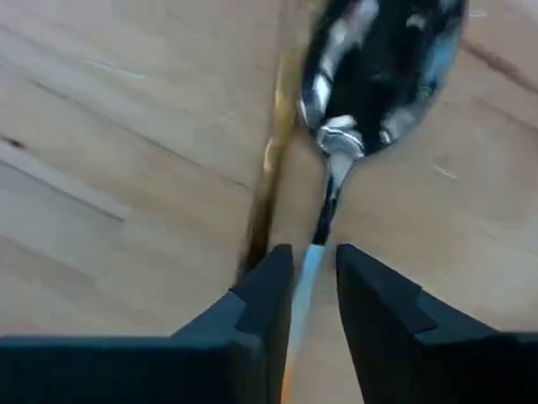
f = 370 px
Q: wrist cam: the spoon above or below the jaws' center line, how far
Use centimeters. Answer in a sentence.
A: That's 6.0 cm up, gripper frame.
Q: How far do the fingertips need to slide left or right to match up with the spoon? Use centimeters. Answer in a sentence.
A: It's 1.1 cm to the right.
